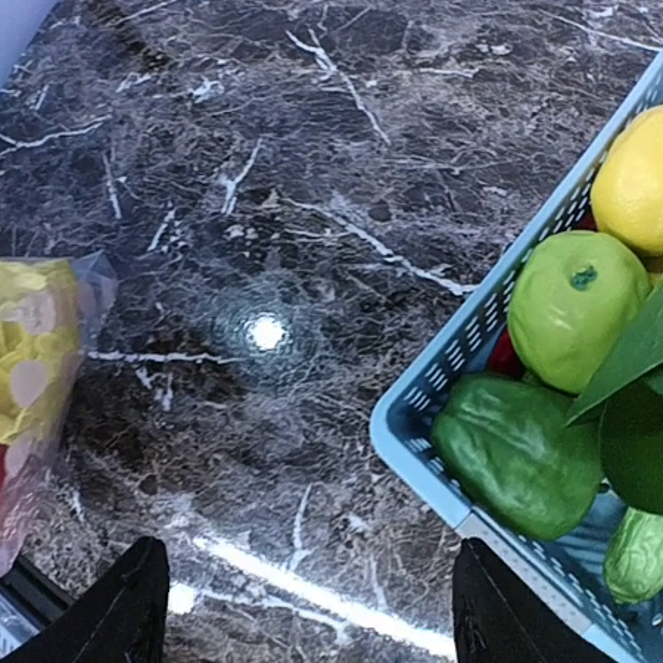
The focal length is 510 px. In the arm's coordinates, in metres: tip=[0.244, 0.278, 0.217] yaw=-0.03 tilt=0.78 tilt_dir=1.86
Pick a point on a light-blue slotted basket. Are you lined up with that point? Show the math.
Light-blue slotted basket: pixel (400, 450)
Where the gripper would land, going straight down: (418, 490)
Error right in the image: about 0.001 m
Error up in the image: about 0.024 m
Image right, in the arm's axes = (cos(yaw), sin(yaw)) = (cos(-0.03), sin(-0.03)) = (1.000, -0.030)
Image up, in the arm's axes = (-sin(yaw), cos(yaw)) = (0.030, 1.000)
Move = error right * image right + error up * image up = 0.001 * (1.000, -0.030) + 0.024 * (0.030, 1.000) = (0.002, 0.024) m
New position = tip + move = (0.244, 0.278) + (0.002, 0.024) = (0.246, 0.302) m
Length of the move = sqrt(0.002^2 + 0.024^2) = 0.024 m
Lined up (within 0.02 m)? 0.024 >= 0.02, so no
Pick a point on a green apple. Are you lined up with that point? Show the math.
Green apple: pixel (576, 307)
Where the gripper would land, going straight down: (418, 490)
Error right in the image: about 0.083 m
Error up in the image: about 0.079 m
Image right, in the arm's axes = (cos(yaw), sin(yaw)) = (cos(-0.03), sin(-0.03)) = (1.000, -0.030)
Image up, in the arm's axes = (-sin(yaw), cos(yaw)) = (0.030, 1.000)
Move = error right * image right + error up * image up = 0.083 * (1.000, -0.030) + 0.079 * (0.030, 1.000) = (0.085, 0.077) m
New position = tip + move = (0.244, 0.278) + (0.085, 0.077) = (0.329, 0.355) m
Length of the move = sqrt(0.085^2 + 0.077^2) = 0.115 m
Lined up (within 0.02 m)? 0.115 >= 0.02, so no
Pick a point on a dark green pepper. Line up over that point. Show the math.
Dark green pepper: pixel (522, 454)
Where the gripper would land, going straight down: (418, 490)
Error right in the image: about 0.055 m
Error up in the image: about 0.019 m
Image right, in the arm's axes = (cos(yaw), sin(yaw)) = (cos(-0.03), sin(-0.03)) = (1.000, -0.030)
Image up, in the arm's axes = (-sin(yaw), cos(yaw)) = (0.030, 1.000)
Move = error right * image right + error up * image up = 0.055 * (1.000, -0.030) + 0.019 * (0.030, 1.000) = (0.056, 0.017) m
New position = tip + move = (0.244, 0.278) + (0.056, 0.017) = (0.300, 0.295) m
Length of the move = sqrt(0.056^2 + 0.017^2) = 0.059 m
Already lined up (within 0.02 m)? 0.059 >= 0.02, so no
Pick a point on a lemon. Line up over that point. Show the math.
Lemon: pixel (659, 177)
Where the gripper would land, going straight down: (418, 490)
Error right in the image: about 0.132 m
Error up in the image: about 0.131 m
Image right, in the arm's axes = (cos(yaw), sin(yaw)) = (cos(-0.03), sin(-0.03)) = (1.000, -0.030)
Image up, in the arm's axes = (-sin(yaw), cos(yaw)) = (0.030, 1.000)
Move = error right * image right + error up * image up = 0.132 * (1.000, -0.030) + 0.131 * (0.030, 1.000) = (0.136, 0.127) m
New position = tip + move = (0.244, 0.278) + (0.136, 0.127) = (0.380, 0.405) m
Length of the move = sqrt(0.136^2 + 0.127^2) = 0.186 m
Already lined up (within 0.02 m)? 0.186 >= 0.02, so no
